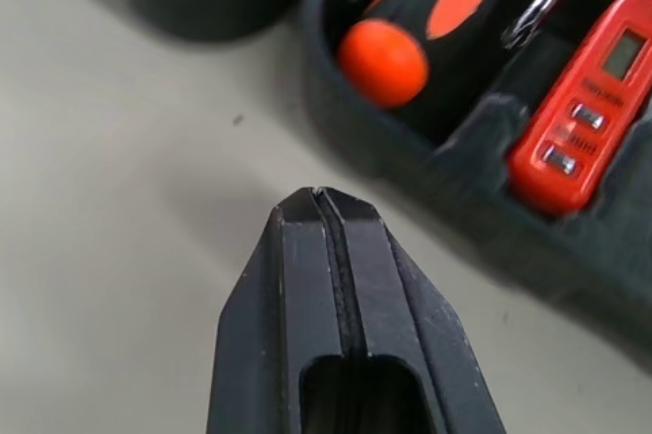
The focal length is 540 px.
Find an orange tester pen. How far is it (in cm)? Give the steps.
Position in the image: (606, 96)
Opposite edges: (579, 47), (651, 87)
Size in the image = sqrt((651 - 579)^2 + (87 - 47)^2) = 82 px
Actual size ≈ 1.8 cm
Distance = focal length * actual size / size in the image = 540 * 1.8 / 82 = 11.9 cm
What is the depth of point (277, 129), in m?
0.136
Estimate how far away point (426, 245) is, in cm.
12.4
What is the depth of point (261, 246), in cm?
7.8
